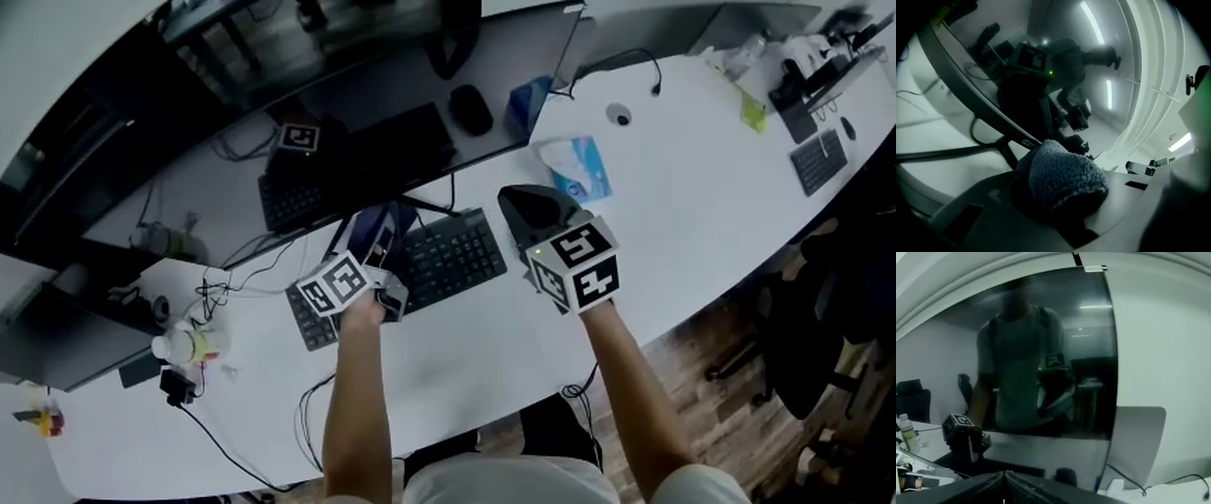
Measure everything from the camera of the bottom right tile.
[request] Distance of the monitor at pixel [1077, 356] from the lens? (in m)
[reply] about 0.202 m
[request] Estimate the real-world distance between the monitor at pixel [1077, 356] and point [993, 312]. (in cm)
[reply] about 14.3 cm
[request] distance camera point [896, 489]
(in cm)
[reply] about 5.9 cm
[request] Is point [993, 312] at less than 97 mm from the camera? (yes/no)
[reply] no
